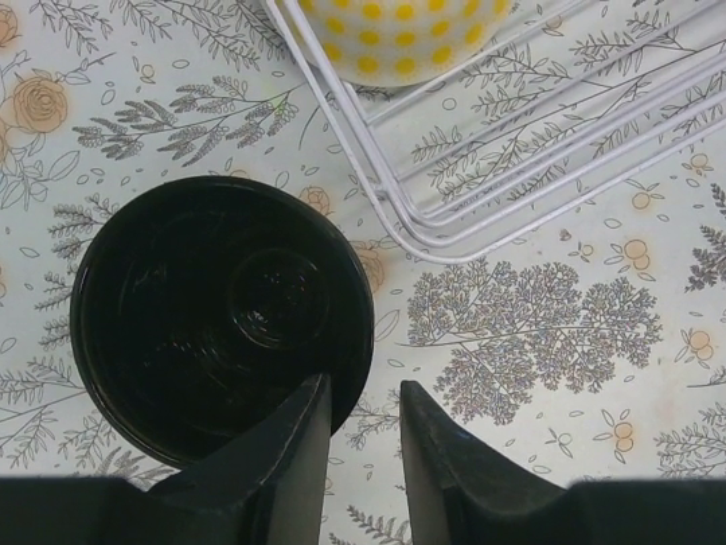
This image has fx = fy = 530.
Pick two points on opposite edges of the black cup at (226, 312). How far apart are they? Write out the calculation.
Actual span ≈ 8.8 cm
Edge pixels: (73, 347), (366, 281)
Apparent span = √((366 − 73)² + (347 − 281)²) = 300 px
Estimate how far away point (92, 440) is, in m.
0.283
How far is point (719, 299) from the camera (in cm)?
27.0
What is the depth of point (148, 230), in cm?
16.4
